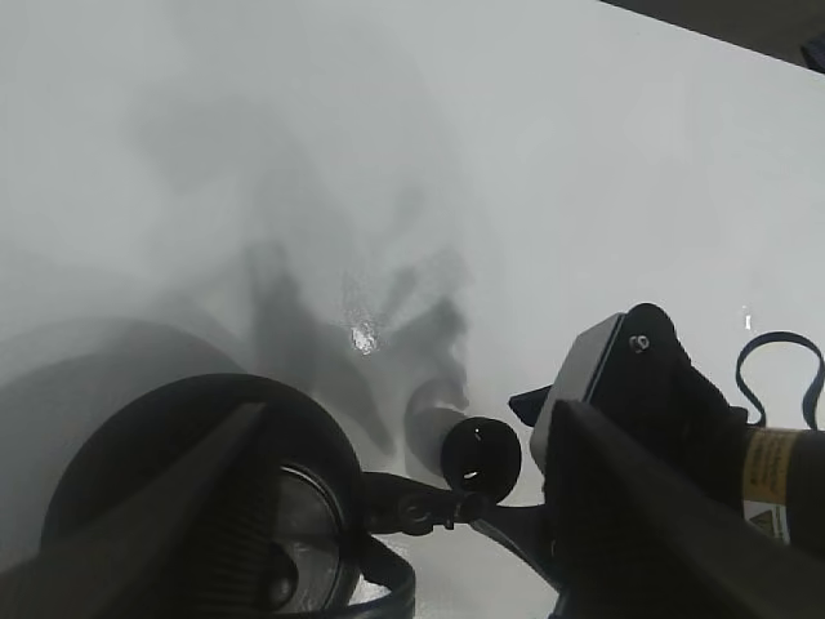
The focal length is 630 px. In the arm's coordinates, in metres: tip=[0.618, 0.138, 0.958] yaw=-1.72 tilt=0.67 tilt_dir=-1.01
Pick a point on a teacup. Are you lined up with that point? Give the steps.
Teacup: pixel (481, 455)
Going straight down, the gripper lands at: (159, 364)
Gap right in the image ≈ 0.180 m
Gap up in the image ≈ -0.058 m
Image right, in the arm's axes = (cos(yaw), sin(yaw)) = (cos(-1.72), sin(-1.72)) = (-0.149, -0.989)
Image up, in the arm's axes = (-sin(yaw), cos(yaw)) = (0.989, -0.149)
Move = gap right × image right + gap up × image up = 0.180 × (-0.149, -0.989) + (-0.058) × (0.989, -0.149) = (-0.084, -0.169) m
Goal = tip + move = (0.618, 0.138) + (-0.084, -0.169) = (0.534, -0.031) m
Distance to move = √((-0.084)² + (-0.169)²) = 0.189 m
Lined up (within 0.02 m)? 0.189 ≥ 0.02, so no
